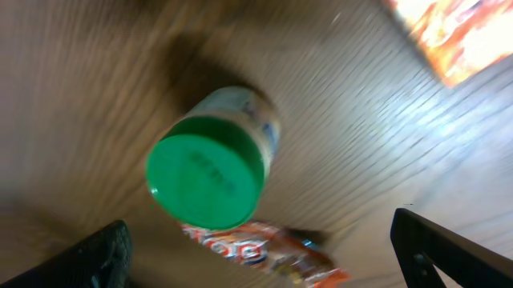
Input: How far forward of the tool tip is the green lid seen at (207, 173), along the tool axis?
a) 1.7 in b) 1.1 in
Output: a)
Input: State whether the green lid seen at (207, 173) appears left or right of the gripper.
a) left b) right
Output: a)
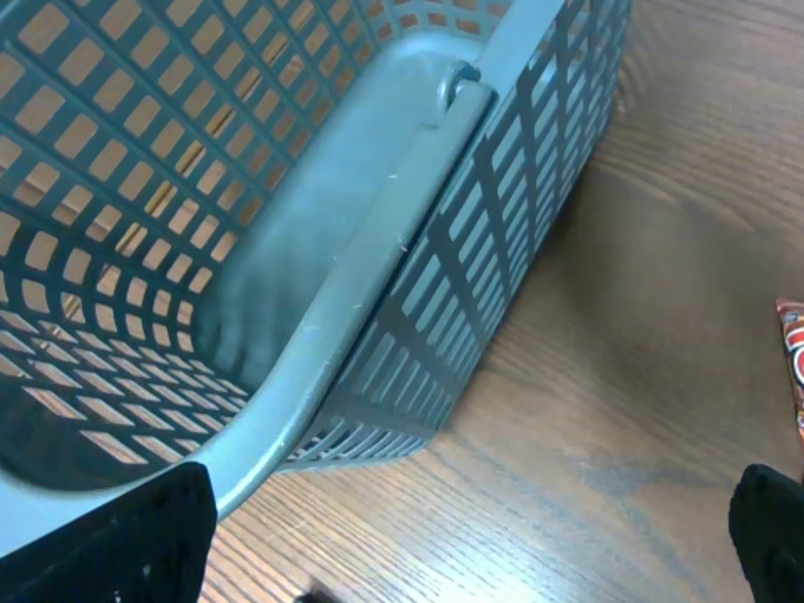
Input: How far forward of the tool tip is the grey basket seen at (349, 252), along the tool axis?
a) 5.6 in b) 1.8 in c) 3.8 in d) 2.6 in
Output: d)
Input: State whether the grey basket seen at (349, 252) appears left or right of the gripper.
a) right b) left
Output: b)
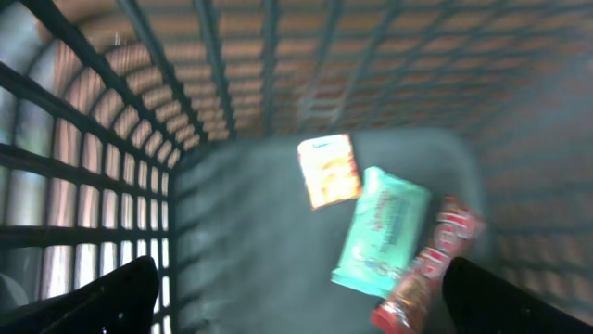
Input: How far forward of the tool tip is the basket seen at (240, 255), along the tool axis?
a) 6.9 in b) 4.4 in c) 16.6 in d) 10.7 in
Output: a)
Input: State whether the basket seen at (240, 255) appears left or right of the gripper.
a) left b) right
Output: a)
